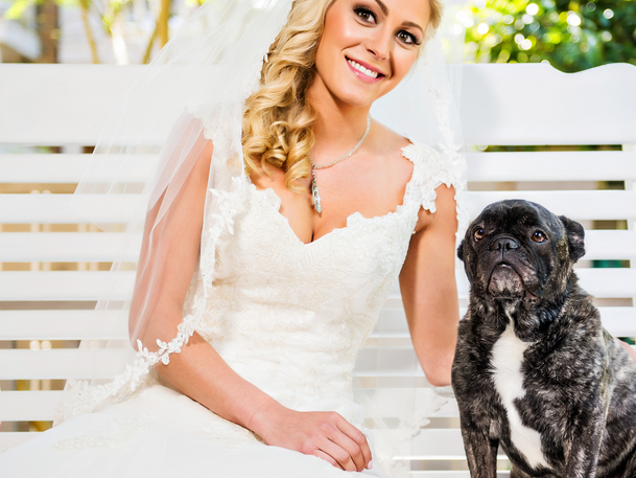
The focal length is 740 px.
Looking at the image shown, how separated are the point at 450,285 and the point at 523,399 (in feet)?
2.10

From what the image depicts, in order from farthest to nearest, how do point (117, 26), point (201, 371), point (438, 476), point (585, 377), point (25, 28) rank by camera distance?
point (25, 28), point (117, 26), point (438, 476), point (201, 371), point (585, 377)

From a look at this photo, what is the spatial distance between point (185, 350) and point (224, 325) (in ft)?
0.55

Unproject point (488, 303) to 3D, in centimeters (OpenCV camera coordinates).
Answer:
(36, 14, 156)

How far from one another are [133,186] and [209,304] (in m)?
0.40

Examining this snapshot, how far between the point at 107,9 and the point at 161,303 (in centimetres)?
496

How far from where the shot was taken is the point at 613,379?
1623 millimetres

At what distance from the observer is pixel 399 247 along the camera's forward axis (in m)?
1.97

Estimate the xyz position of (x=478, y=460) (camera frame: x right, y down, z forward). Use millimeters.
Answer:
(353, 485, 1599)

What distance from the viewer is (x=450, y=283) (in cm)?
214

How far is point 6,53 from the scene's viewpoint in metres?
8.97

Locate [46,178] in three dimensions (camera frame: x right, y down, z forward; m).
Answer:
(-0.90, -0.20, 2.49)

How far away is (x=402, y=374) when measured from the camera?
2.43m

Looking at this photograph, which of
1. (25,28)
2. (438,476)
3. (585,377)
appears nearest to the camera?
(585,377)

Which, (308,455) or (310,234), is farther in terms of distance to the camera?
(310,234)

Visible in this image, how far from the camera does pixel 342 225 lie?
1.96 metres

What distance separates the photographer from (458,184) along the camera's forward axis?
7.01 feet

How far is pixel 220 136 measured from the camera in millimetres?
1886

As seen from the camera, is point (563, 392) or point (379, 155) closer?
point (563, 392)

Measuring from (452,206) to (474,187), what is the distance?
783 millimetres

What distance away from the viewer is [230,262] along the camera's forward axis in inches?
74.6

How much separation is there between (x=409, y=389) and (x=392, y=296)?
0.31 m

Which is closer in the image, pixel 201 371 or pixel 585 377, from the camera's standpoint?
pixel 585 377
